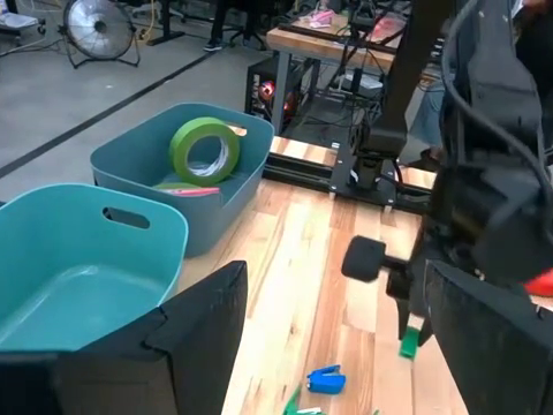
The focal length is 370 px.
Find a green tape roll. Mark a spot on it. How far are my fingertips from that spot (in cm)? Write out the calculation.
Where the fingertips would meet: pixel (338, 276), depth ≈ 11.0 cm
Green tape roll: pixel (205, 127), depth ≈ 60.2 cm
Ahead = object depth − fingertip depth = 60.2 − 11.0 = 49.2 cm
Right of the fingertips ≈ -16.9 cm
Down from the fingertips ≈ -15.4 cm
Straight-line distance = √(ahead² + right² + down²) = √(49.2² + (-16.9)² + (-15.4)²) = 54.3 cm
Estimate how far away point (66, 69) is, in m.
3.137
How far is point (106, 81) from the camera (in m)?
3.067
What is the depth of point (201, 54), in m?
4.000
